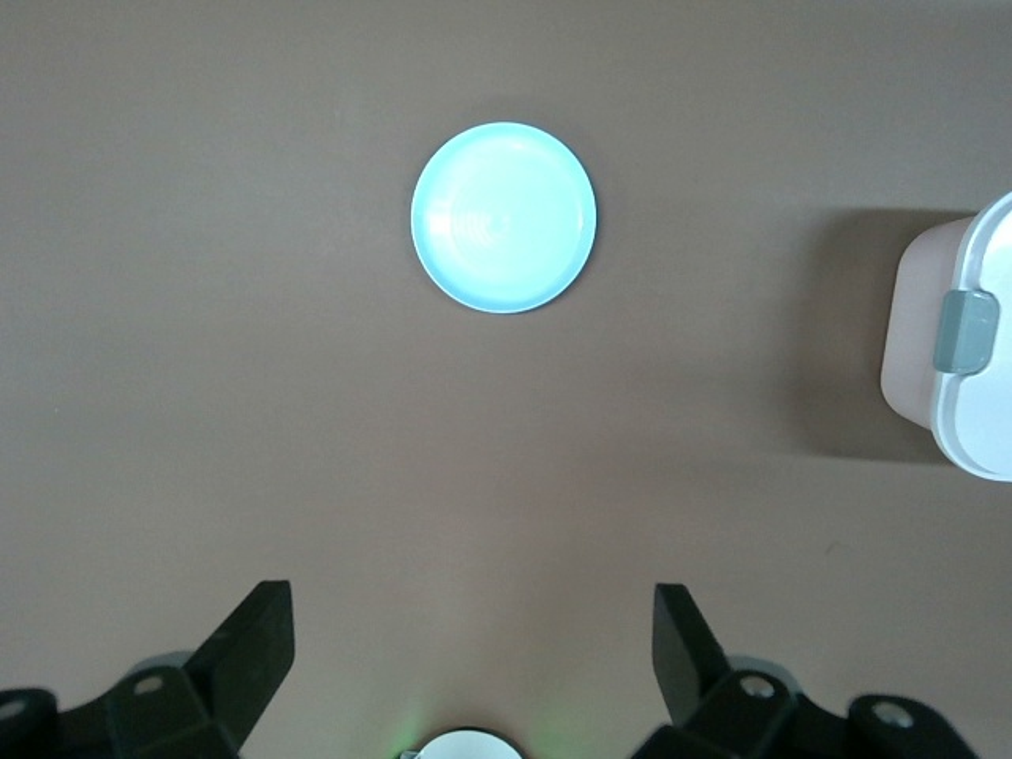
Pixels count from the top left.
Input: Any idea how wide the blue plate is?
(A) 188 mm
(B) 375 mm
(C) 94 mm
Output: A
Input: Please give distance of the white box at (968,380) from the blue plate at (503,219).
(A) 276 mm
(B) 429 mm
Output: B
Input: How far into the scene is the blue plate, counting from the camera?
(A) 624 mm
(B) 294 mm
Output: A
